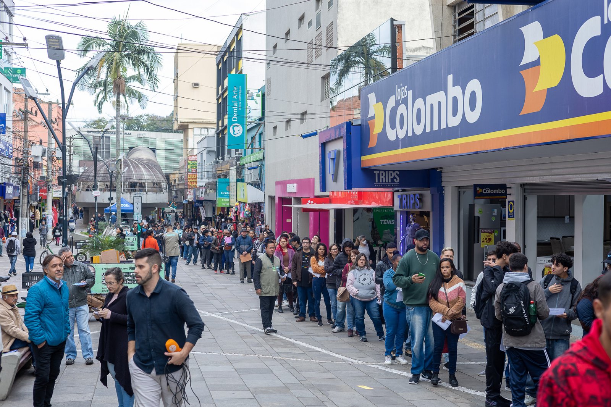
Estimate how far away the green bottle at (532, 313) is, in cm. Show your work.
Opposite edges: (530, 300), (533, 325)
Physical size ≈ 26.5 cm
Size in pixels = √((533 - 530)² + (325 - 300)²) = 25 px
Focal length ≈ 640 px
Distance = focal length · physical size / size in pixels = 640 · 26.5 / 25 = 678.4 cm
